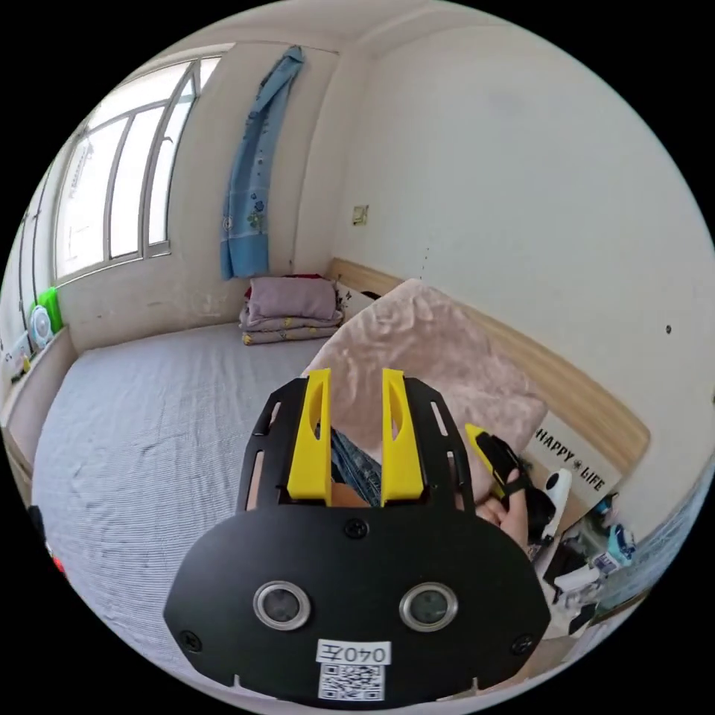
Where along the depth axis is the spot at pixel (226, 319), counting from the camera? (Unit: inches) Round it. ~65 inches.
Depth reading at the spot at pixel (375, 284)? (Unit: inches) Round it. ~53 inches.
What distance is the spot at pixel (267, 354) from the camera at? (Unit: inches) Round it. ~53 inches.
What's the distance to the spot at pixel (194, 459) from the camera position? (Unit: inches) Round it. ~26 inches.
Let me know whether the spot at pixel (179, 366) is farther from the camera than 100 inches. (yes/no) No.
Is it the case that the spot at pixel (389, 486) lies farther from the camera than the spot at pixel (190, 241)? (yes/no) No.
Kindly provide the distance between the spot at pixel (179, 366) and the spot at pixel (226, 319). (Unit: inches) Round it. ~28 inches.
